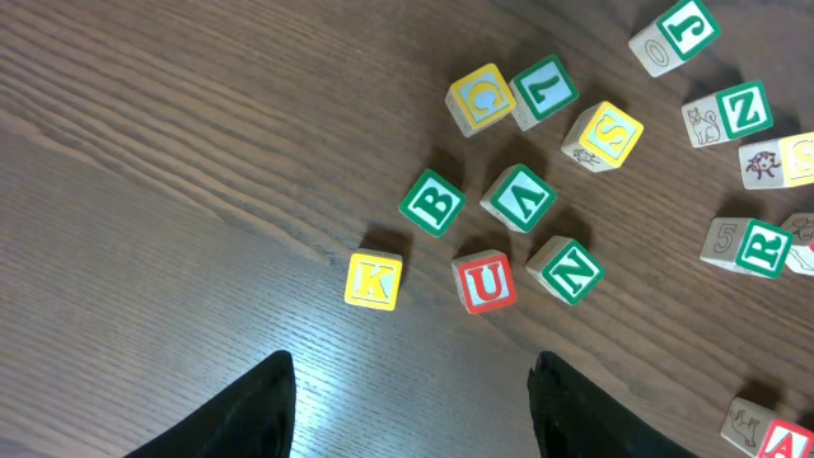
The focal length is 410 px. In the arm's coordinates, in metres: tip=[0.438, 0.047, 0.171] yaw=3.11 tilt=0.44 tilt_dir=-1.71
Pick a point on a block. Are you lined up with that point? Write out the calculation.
Block: at (518, 199)
Where the gripper would land: (395, 283)
Error right in the image ≈ 0.070 m
Error up in the image ≈ 0.049 m
Image right, in the arm's axes = (cos(yaw), sin(yaw)) = (cos(3.11), sin(3.11)) = (-1.000, 0.032)
Image up, in the arm's axes = (-sin(yaw), cos(yaw)) = (-0.032, -1.000)
Move = error right * image right + error up * image up = 0.070 * (-1.000, 0.032) + 0.049 * (-0.032, -1.000) = (-0.072, -0.047) m
Goal = tip + move = (0.438, 0.047) + (-0.072, -0.047) = (0.366, 0.000) m
Distance to move = sqrt((-0.072)^2 + (-0.047)^2) = 0.086 m
Lined up (within 0.02 m)? 0.086 >= 0.02, so no
